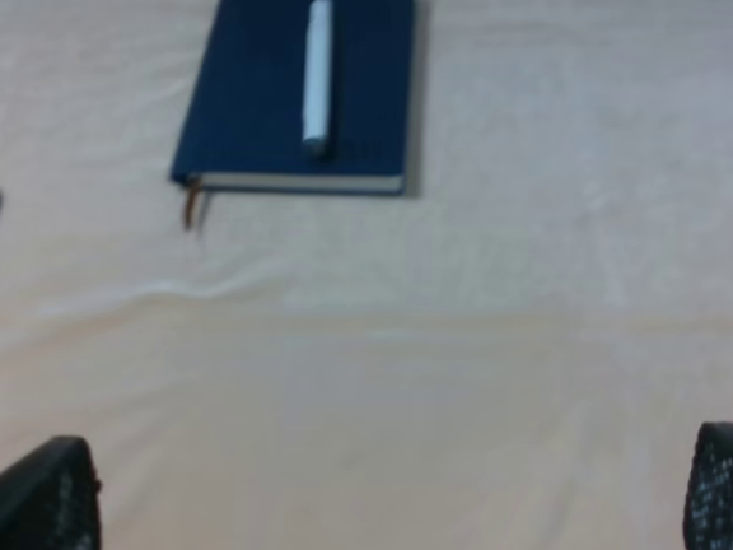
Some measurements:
| forward gripper travel left to the navy notebook located at 242,141 | 42 cm |
| the navy notebook located at 242,141 horizontal side vs hand | left |
